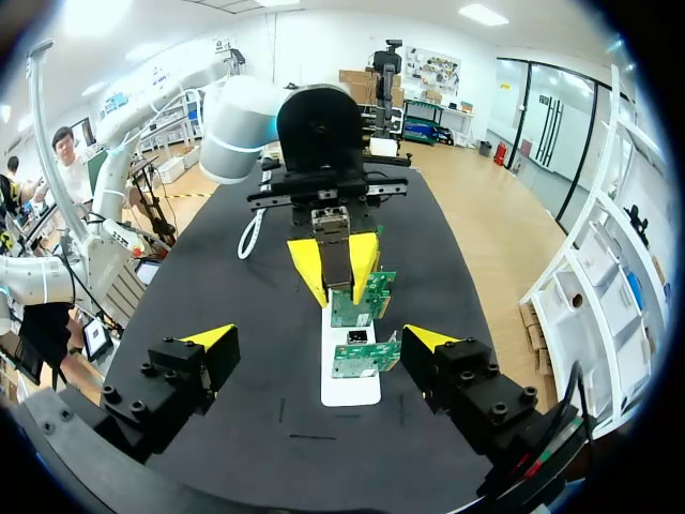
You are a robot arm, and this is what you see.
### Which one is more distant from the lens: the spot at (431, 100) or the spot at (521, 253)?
The spot at (431, 100) is deeper.

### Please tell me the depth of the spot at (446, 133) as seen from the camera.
Depth: 10.8 ft.

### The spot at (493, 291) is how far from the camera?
4.1 ft, roughly.

